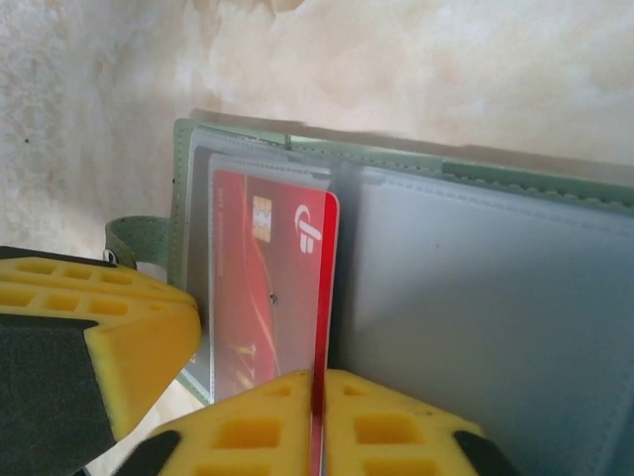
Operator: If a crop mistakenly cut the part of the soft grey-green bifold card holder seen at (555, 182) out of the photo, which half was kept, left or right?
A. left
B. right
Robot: A
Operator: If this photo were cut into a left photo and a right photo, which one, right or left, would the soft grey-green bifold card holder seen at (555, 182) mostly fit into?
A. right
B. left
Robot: A
